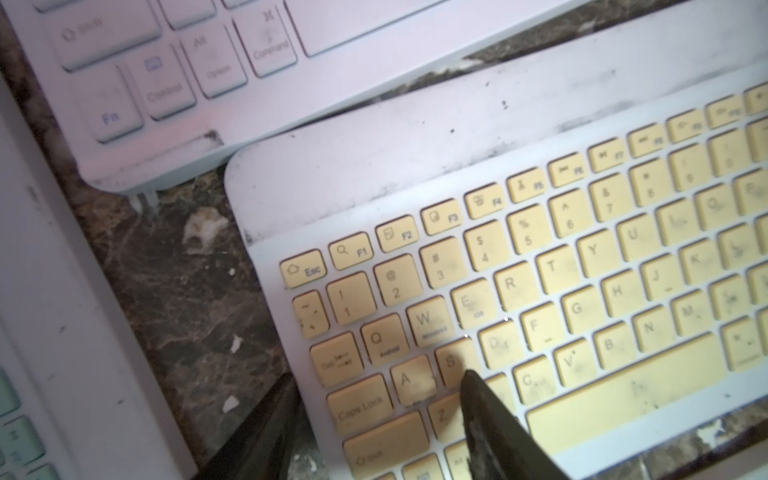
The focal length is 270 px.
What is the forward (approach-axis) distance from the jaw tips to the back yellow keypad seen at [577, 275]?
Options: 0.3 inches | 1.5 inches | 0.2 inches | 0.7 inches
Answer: 0.7 inches
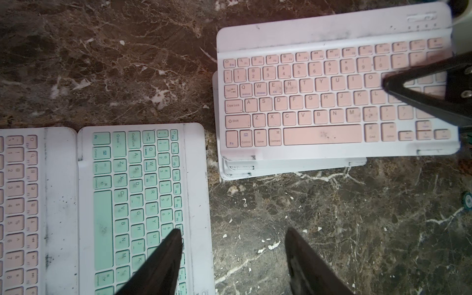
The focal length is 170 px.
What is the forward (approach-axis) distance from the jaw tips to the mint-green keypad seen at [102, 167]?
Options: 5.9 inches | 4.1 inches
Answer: 4.1 inches
